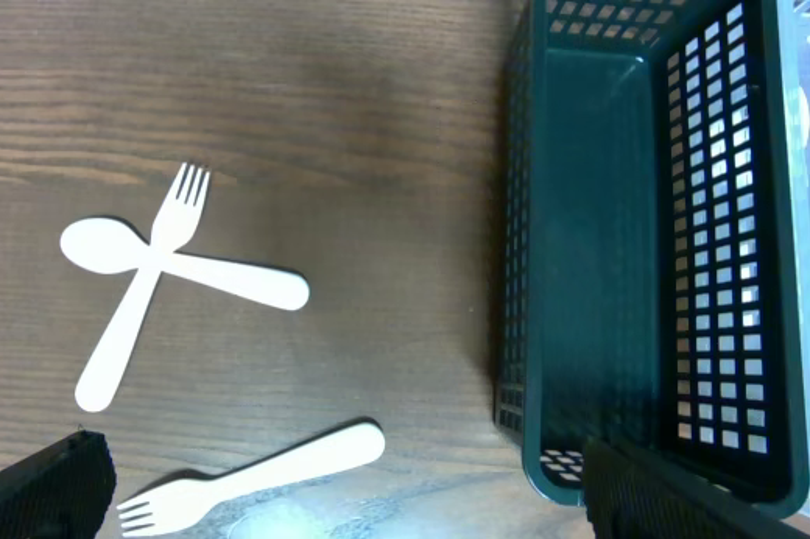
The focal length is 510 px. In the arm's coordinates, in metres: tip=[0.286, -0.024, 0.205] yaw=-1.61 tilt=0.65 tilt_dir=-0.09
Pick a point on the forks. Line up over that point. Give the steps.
Forks: pixel (120, 343)
Spot straight below the gripper: (323, 404)
Gap right in the picture ≈ -0.124 m
Gap up in the picture ≈ 0.034 m
Picture right, in the arm's axes = (cos(yaw), sin(yaw)) = (cos(-1.61), sin(-1.61)) = (-0.039, -0.999)
Picture up, in the arm's axes = (-sin(yaw), cos(yaw)) = (0.999, -0.039)
Move = gap right × picture right + gap up × picture up = -0.124 × (-0.039, -0.999) + 0.034 × (0.999, -0.039) = (0.039, 0.123) m
Target = tip + move = (0.286, -0.024) + (0.039, 0.123) = (0.325, 0.099) m
Distance to move = √(0.039² + 0.123²) = 0.129 m
Already lined up (within 0.02 m)? 0.129 ≥ 0.02, so no
